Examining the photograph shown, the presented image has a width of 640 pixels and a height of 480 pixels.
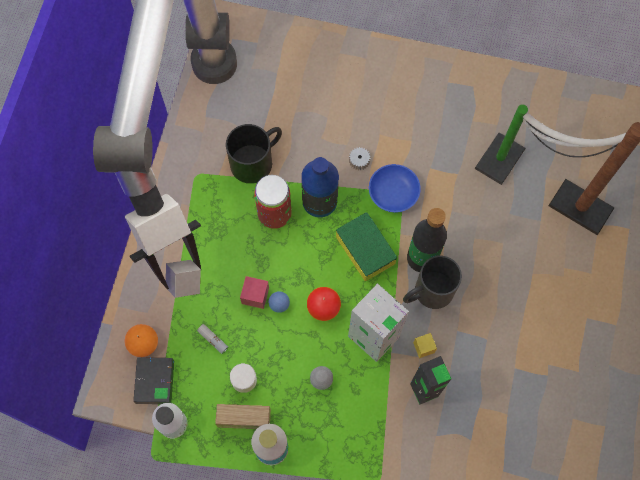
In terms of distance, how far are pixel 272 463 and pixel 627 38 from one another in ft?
6.589

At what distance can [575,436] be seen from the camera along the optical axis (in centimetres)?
170.2

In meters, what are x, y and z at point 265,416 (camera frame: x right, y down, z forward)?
(-0.097, 0.314, 1.665)

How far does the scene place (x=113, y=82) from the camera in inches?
83.37

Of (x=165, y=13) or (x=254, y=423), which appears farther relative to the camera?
(x=254, y=423)

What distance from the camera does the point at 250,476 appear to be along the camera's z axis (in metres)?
2.545

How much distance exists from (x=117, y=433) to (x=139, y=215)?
1247 mm

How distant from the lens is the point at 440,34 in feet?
9.838

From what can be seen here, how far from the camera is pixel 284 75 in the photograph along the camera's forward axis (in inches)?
76.43

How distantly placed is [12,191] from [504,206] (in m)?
0.935

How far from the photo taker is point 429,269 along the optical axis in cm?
177.7

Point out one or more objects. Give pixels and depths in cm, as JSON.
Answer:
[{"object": "cylinder", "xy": [243, 378], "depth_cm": 169.4}, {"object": "ball", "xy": [321, 377], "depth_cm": 169.2}]

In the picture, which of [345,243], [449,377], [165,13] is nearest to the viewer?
[165,13]

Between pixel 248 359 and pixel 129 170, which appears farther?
pixel 248 359

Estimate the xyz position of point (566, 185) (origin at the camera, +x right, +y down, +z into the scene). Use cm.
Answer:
(48.7, -10.8, 184.7)

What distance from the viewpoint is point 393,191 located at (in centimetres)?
185.3

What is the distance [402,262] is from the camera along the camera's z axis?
5.936 feet

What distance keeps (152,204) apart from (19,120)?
1.149 feet
